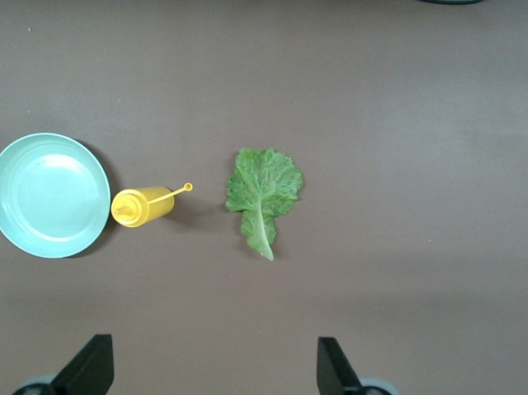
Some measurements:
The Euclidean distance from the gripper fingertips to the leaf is 40 cm.
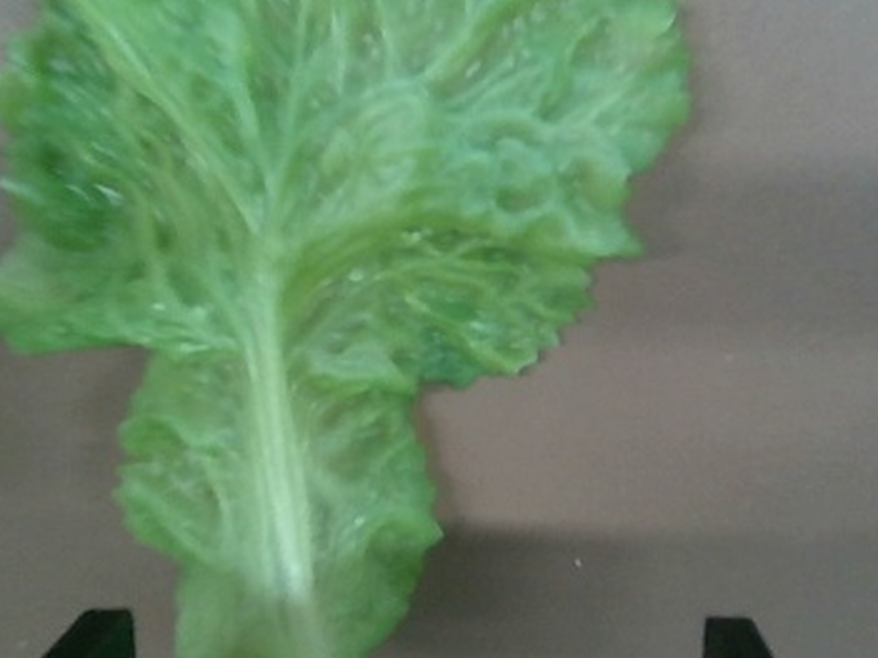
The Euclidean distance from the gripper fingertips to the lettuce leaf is 9 cm.
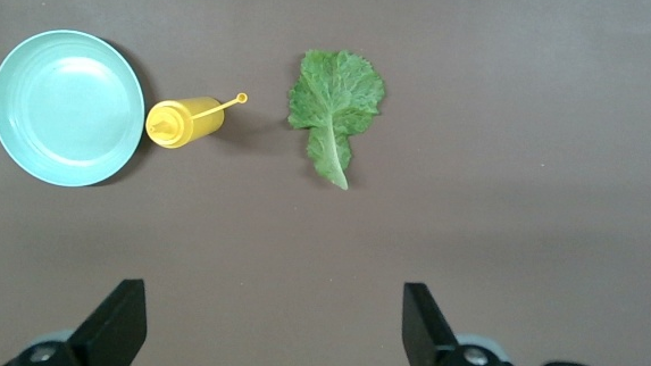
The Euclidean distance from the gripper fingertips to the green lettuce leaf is 40 cm.
